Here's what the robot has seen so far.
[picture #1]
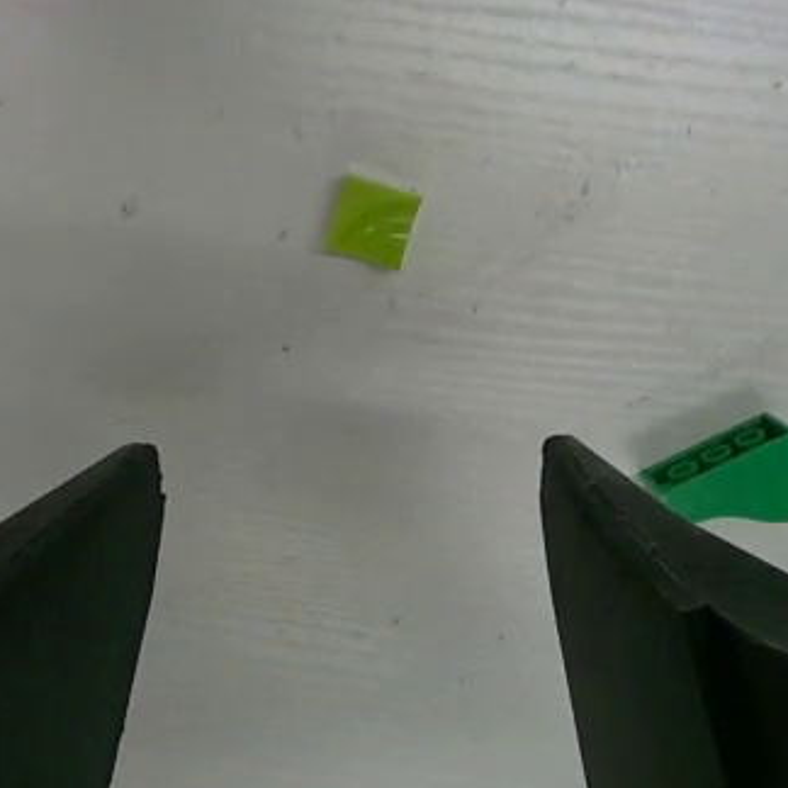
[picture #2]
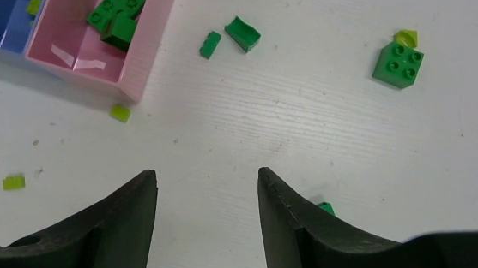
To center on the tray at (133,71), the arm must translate left.
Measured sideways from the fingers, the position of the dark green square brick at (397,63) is 6.6 inches to the right.
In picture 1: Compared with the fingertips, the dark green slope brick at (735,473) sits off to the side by 3.1 inches to the right.
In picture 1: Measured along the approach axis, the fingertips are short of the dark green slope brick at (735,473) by 1.0 inches.
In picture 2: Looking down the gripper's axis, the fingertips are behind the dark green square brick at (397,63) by 6.3 inches.
